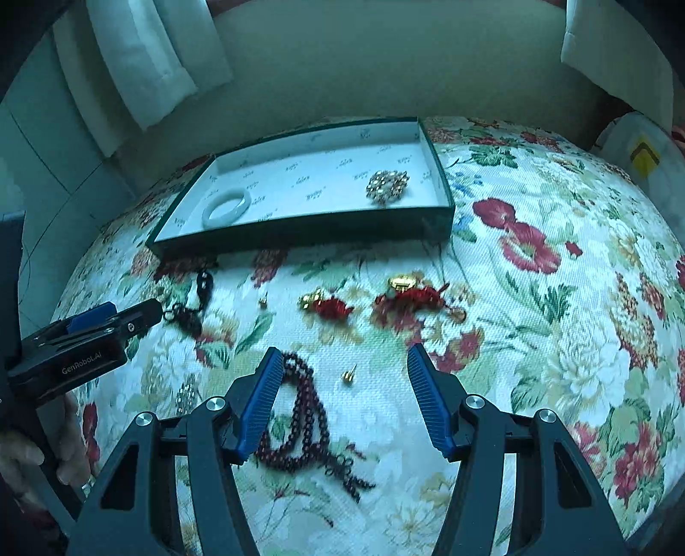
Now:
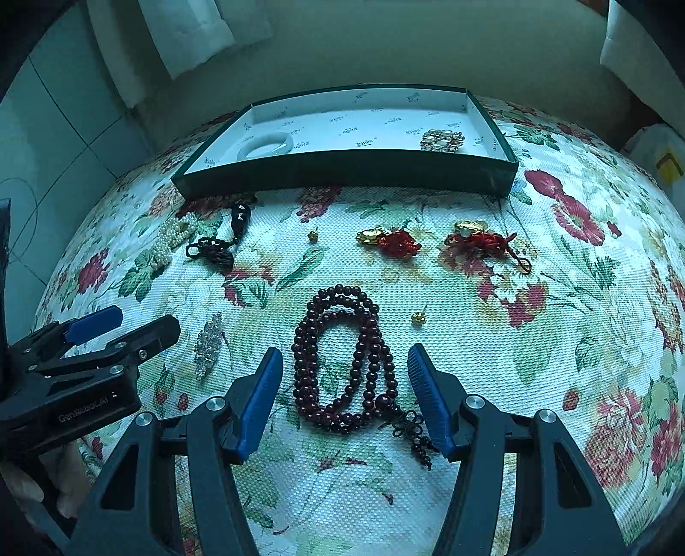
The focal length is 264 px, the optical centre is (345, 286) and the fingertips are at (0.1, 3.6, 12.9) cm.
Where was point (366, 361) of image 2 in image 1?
[303, 415]
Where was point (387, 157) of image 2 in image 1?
[325, 221]
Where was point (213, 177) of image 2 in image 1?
[180, 244]
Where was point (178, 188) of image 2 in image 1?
[153, 251]
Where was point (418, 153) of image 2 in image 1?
[353, 213]
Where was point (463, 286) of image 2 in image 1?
[391, 343]
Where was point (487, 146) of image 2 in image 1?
[434, 181]
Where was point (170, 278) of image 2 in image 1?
[153, 339]
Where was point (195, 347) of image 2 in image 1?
[177, 403]
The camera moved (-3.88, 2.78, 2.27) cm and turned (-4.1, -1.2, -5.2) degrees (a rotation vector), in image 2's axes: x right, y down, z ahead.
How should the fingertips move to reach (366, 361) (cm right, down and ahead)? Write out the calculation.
Same point in image 1: (303, 415)
Lens distortion: too large to triangulate
Depth by eye ~ 13.0 cm
Right of the camera = (x - centre x) * depth / focal length = (366 - 345) * 13.0 / 264 = 1.0 cm
Down from the camera = (y - centre y) * depth / focal length = (361 - 286) * 13.0 / 264 = 3.7 cm
From the fingertips = (right, down, depth) - fingertips = (1.0, 3.7, 13.0) - (0.1, 3.6, 12.9) = (0.9, 0.1, 0.1) cm
Would the fingertips close on that exact spot? yes
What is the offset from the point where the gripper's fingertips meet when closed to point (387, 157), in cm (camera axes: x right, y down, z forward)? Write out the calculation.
Same point in image 1: (325, 221)
Lens distortion: too large to triangulate
Depth by eye ~ 17.7 cm
Right of the camera ~ 3.1 cm
Down from the camera ~ -9.6 cm
From the fingertips = (right, down, depth) - fingertips = (3.1, -9.6, 17.7) - (0.1, 3.6, 12.9) = (3.0, -13.2, 4.8) cm
Would the fingertips close on that exact spot? no
